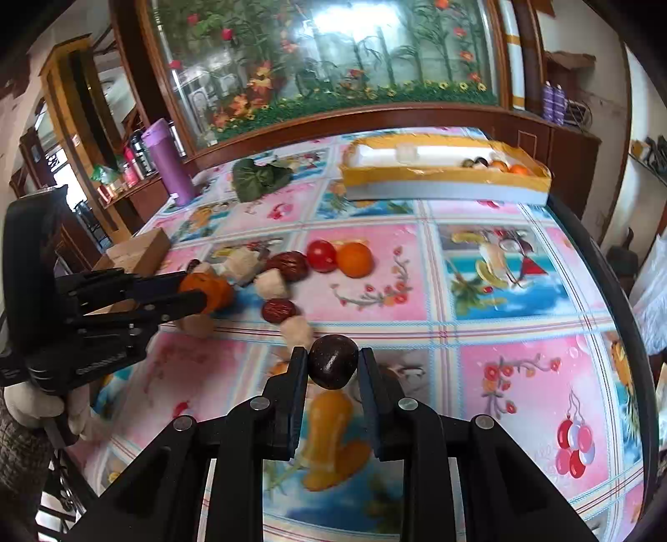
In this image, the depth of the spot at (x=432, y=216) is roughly 27.1 centimetres.
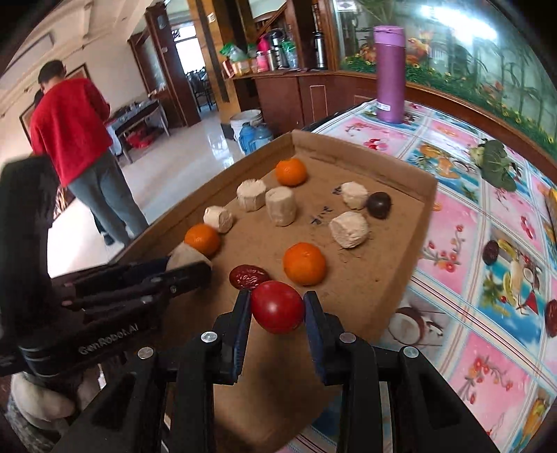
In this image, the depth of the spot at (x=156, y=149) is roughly 270.1 centimetres.
